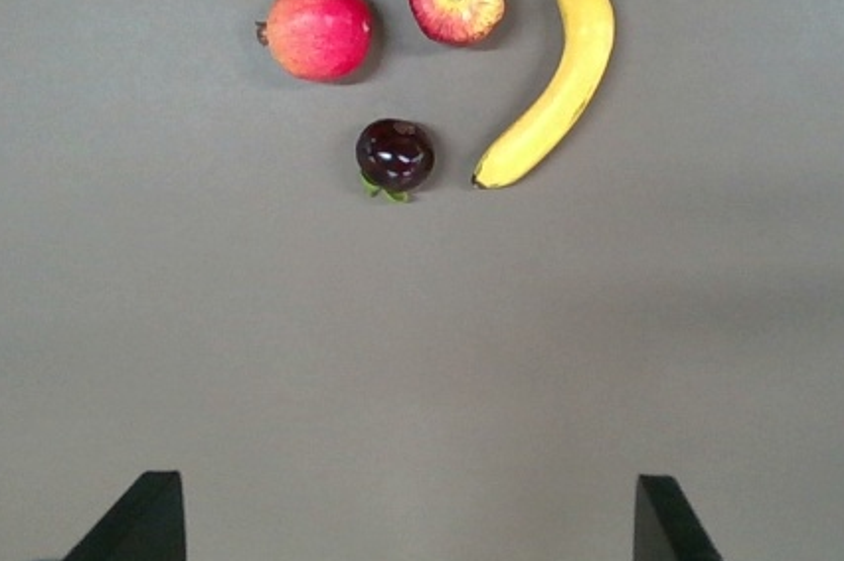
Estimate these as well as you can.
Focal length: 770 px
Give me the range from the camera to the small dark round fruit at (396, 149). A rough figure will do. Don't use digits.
Fifty-nine centimetres

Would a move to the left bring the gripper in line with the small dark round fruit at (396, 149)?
Yes

